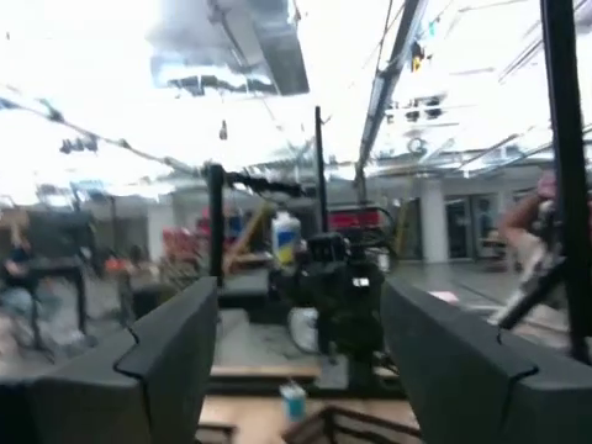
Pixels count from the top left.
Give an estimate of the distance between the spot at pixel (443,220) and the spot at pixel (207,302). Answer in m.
Roughly 4.392 meters.
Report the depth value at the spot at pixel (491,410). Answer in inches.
Roughly 2.6 inches.
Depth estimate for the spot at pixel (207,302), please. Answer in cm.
Roughly 8.8 centimeters.
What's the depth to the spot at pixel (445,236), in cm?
Roughly 418.3 centimeters.
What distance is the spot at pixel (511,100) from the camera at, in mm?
Roughly 3971 millimeters.
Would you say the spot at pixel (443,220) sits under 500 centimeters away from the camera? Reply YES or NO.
YES.
